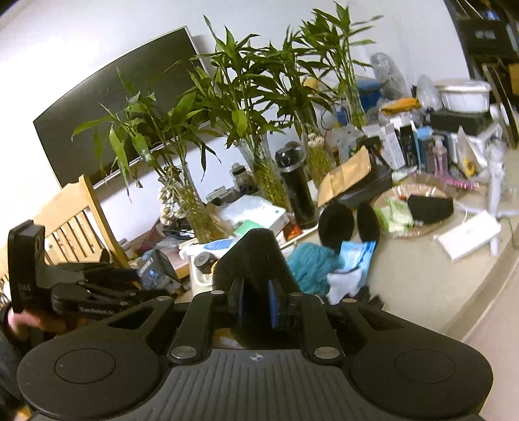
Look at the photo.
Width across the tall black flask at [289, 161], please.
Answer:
I'd estimate 58 millimetres.
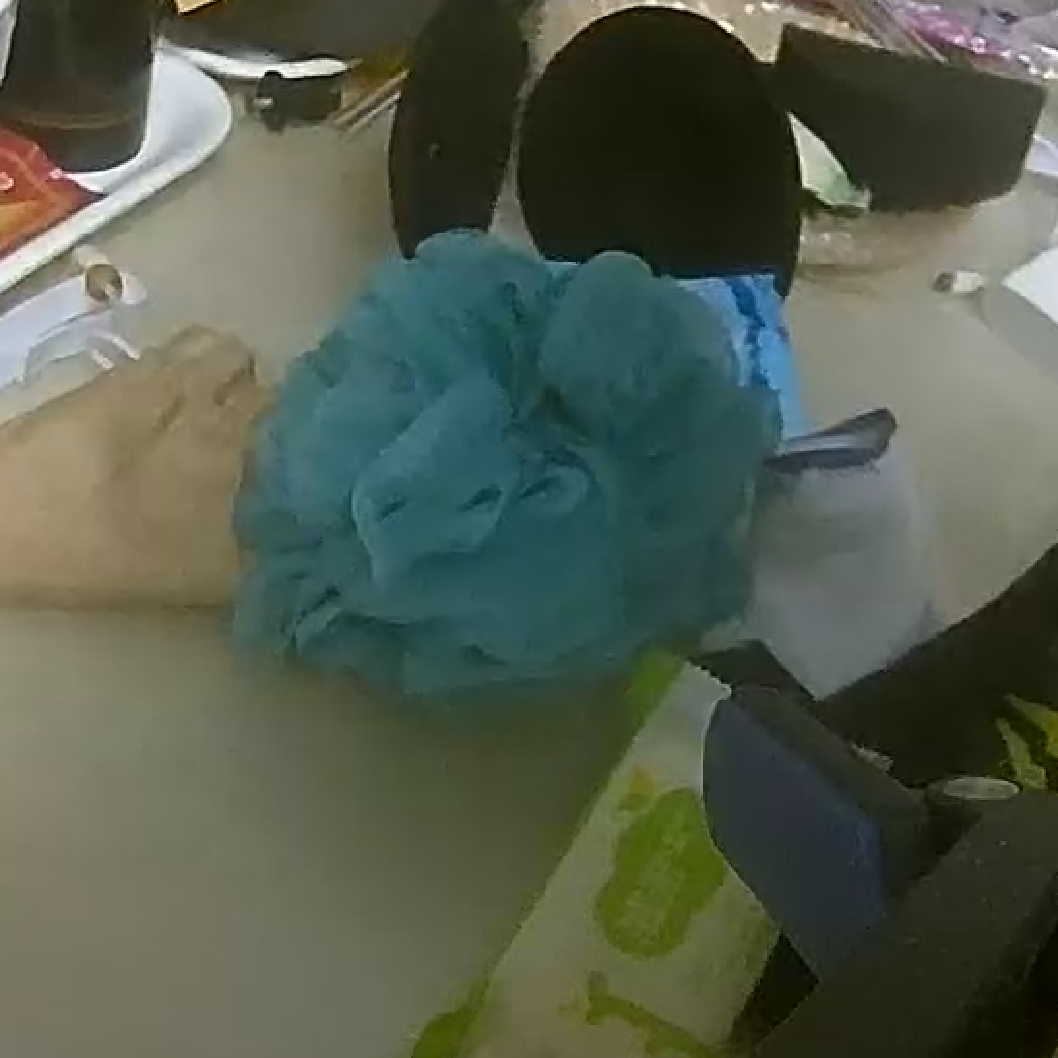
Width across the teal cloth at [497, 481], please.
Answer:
I'd estimate 119 millimetres.
